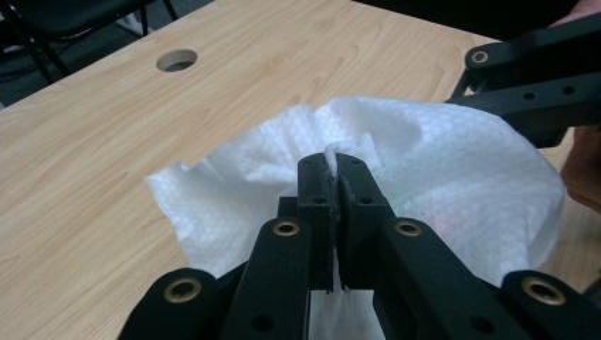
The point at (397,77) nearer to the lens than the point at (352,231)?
no
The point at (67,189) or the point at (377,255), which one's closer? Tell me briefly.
The point at (377,255) is closer.
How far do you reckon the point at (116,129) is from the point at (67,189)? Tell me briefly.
About 7.3 centimeters.
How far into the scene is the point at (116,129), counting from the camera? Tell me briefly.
The camera is 30.0 centimeters from the point at (116,129).
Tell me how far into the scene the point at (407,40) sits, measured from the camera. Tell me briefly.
The point at (407,40) sits about 37.8 centimeters away.
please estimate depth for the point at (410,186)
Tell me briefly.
That's 9.7 centimeters.
